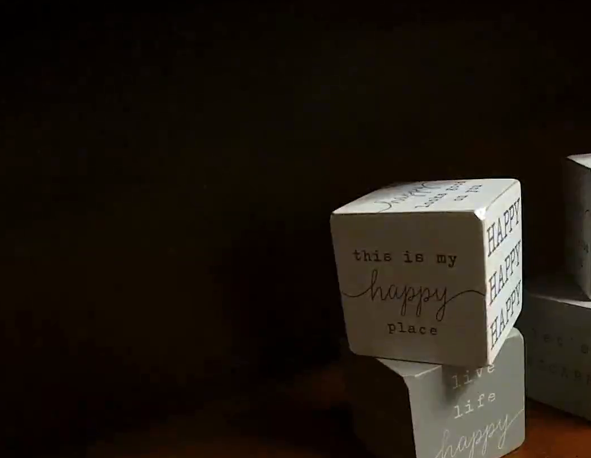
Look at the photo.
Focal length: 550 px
**Question:** Can you tell how far pixel (505,444) is from the camera (inches)? Answer in JSON.
**Answer:** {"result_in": 11.1}

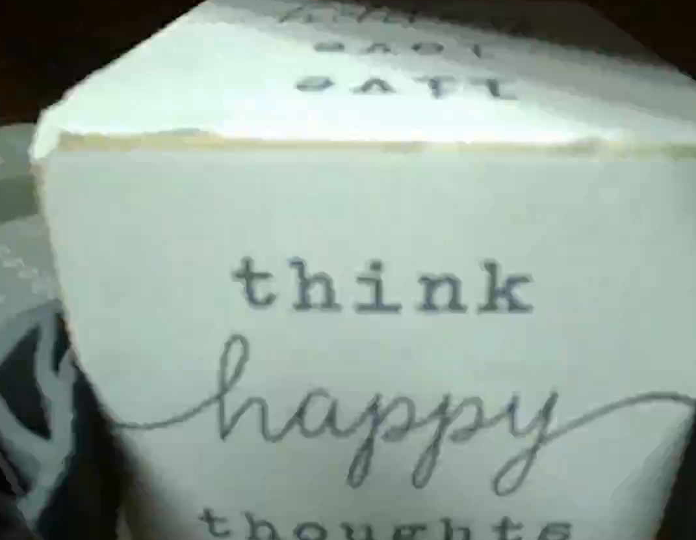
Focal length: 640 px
**Question:** Can you tell how far pixel (435,419) is from the camera (inches)? Answer in JSON.
**Answer:** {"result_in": 3.1}

